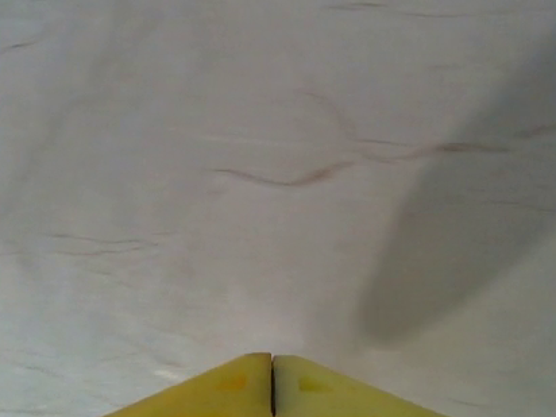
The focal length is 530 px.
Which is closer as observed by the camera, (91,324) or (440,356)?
(440,356)

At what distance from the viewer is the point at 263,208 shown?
0.357 ft

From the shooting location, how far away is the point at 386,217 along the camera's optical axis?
99 millimetres

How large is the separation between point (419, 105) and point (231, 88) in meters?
0.037

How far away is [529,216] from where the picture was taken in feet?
0.292

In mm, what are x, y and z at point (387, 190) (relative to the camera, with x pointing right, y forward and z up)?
(20, 98, 3)

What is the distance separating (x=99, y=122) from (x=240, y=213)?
4.1cm

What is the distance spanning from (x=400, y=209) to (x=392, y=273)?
12 mm

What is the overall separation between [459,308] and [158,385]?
0.076 metres

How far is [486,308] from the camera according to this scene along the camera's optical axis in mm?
95

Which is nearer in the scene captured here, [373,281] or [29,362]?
[373,281]

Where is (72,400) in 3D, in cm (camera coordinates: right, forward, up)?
(-5.7, 14.7, -5.3)

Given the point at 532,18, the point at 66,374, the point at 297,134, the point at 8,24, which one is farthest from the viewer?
the point at 66,374

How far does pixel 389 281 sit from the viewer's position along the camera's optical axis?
0.334ft

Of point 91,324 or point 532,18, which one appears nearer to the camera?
point 532,18

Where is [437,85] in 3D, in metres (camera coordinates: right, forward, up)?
(0.027, 0.090, 0.021)

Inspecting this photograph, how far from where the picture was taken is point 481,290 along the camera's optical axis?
0.095m

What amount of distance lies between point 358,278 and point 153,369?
0.060 m

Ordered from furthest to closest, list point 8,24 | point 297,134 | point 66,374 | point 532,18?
1. point 66,374
2. point 8,24
3. point 297,134
4. point 532,18

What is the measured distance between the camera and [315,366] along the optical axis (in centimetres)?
8.6

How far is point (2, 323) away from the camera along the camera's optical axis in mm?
153

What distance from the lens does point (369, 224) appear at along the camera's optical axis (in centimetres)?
10.1

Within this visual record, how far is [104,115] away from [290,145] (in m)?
0.046
